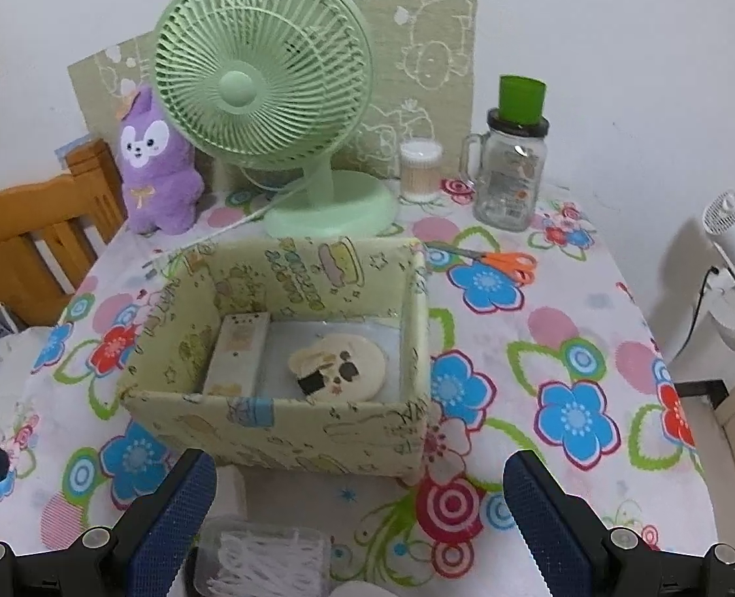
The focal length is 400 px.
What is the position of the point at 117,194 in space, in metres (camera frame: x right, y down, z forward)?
(-0.415, -0.186, 0.569)

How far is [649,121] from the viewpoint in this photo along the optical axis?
18.93 inches

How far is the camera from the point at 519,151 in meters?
0.406

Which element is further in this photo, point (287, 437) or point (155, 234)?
point (155, 234)

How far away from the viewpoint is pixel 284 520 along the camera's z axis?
0.249 metres

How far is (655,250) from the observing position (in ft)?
2.134

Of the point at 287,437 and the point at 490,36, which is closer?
the point at 287,437

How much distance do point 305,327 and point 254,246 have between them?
91 mm

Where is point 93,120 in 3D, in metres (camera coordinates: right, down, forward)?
(-0.438, -0.306, 0.497)

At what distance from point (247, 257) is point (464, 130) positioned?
382 mm

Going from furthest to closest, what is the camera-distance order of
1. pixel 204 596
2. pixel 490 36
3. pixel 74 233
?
pixel 74 233, pixel 490 36, pixel 204 596

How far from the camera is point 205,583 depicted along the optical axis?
0.642ft

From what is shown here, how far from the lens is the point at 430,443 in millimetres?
288

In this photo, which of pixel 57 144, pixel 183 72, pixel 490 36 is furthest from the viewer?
pixel 57 144

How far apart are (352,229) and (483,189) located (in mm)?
165

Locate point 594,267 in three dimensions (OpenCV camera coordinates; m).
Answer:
(0.271, -0.044, 0.426)

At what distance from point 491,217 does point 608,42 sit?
336 millimetres

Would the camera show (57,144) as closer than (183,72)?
No

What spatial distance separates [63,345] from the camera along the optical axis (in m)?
0.387

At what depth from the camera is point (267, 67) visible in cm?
28.2

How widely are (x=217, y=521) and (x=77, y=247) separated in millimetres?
665

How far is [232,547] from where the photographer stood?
8.55 inches

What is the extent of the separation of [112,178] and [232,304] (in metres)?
0.409
